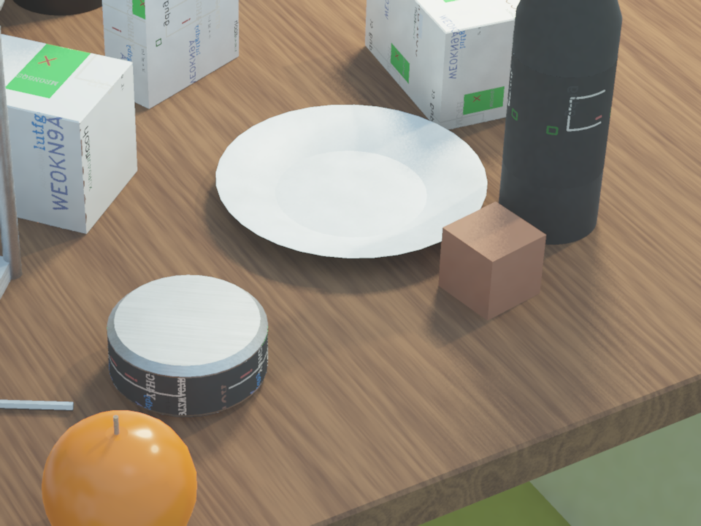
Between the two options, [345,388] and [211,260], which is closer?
[345,388]

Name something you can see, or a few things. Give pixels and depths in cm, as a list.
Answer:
- block (491, 260): 108.0 cm
- plate (350, 180): 120.4 cm

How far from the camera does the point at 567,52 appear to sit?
3.561 feet

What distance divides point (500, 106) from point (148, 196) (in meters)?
0.24

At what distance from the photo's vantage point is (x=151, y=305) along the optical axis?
3.443 feet

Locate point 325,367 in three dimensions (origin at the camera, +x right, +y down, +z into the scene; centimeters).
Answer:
(-1.4, 5.6, 106.7)

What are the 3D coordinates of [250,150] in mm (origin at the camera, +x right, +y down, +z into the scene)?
(-61, -69, 1212)

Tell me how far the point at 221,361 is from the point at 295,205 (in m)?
0.19

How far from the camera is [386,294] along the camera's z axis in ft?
3.68

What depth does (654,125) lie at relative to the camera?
4.174ft

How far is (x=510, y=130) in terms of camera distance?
1139mm

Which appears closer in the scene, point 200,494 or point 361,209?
point 200,494

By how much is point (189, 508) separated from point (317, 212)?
0.958ft

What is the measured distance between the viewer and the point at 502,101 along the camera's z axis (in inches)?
49.81

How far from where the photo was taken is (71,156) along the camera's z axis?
112.8 centimetres

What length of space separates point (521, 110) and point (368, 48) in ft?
0.79

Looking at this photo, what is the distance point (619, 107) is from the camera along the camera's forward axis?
128.8 centimetres
